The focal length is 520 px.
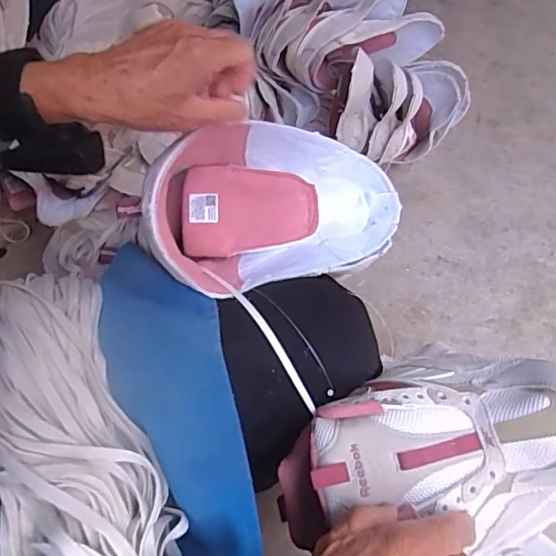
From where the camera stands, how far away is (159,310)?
41.0 centimetres

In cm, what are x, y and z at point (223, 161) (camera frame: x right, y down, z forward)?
(-4.9, -10.6, 45.6)

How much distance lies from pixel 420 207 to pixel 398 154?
0.555ft

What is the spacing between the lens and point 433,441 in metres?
0.360

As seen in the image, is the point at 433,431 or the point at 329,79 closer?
the point at 433,431

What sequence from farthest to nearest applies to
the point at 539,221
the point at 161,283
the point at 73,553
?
the point at 539,221 → the point at 161,283 → the point at 73,553

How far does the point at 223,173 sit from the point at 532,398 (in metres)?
0.294

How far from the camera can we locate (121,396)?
37.8cm

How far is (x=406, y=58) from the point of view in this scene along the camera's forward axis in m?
0.810

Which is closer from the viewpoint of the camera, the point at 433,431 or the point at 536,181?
the point at 433,431

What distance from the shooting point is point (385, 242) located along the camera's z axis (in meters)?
0.457

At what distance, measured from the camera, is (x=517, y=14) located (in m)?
1.216

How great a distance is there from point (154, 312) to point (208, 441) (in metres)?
0.103

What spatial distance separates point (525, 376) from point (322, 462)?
0.150m

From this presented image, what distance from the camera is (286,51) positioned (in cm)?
78.1

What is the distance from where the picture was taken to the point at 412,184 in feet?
3.217

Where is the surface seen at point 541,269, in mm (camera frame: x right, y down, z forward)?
(460, -21, 929)

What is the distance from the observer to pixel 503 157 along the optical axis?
103.2cm

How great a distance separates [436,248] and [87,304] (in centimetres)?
68.2

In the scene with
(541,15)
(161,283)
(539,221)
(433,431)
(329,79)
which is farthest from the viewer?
(541,15)

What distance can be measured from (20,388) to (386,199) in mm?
327

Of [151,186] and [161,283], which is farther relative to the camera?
[161,283]

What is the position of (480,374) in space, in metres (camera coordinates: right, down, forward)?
(0.145, 0.066, 0.389)
